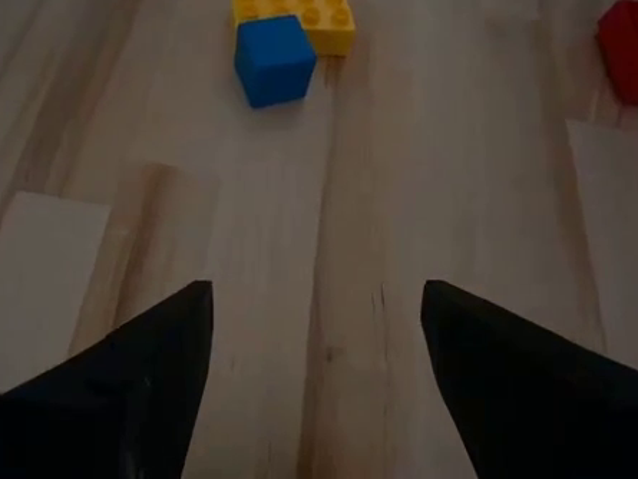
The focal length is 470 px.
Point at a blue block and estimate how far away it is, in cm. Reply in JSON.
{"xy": [273, 56], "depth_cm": 21.5}
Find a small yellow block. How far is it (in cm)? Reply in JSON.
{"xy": [317, 5], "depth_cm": 24.6}
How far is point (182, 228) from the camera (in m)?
0.205
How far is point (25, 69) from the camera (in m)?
0.227
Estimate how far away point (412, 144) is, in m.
0.243
